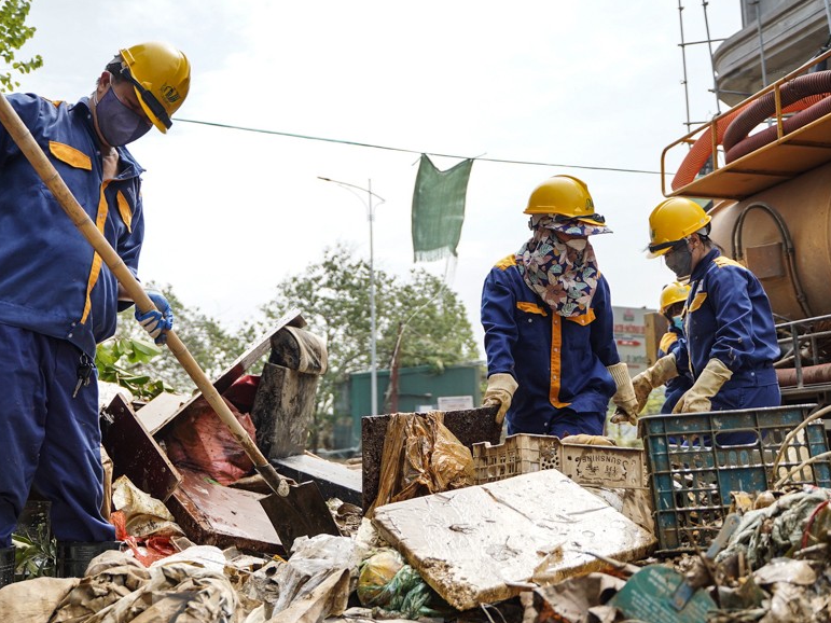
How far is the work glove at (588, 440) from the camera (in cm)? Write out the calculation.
Opposite edges: (560, 439), (616, 442)
Physical span ≈ 23.1 cm
Span in pixels = √((616 - 560)² + (442 - 439)²) = 56 px
Focal length ≈ 940 px
Distance from the camera = focal length · physical span / span in pixels = 940 · 23.1 / 56 = 387.8 cm
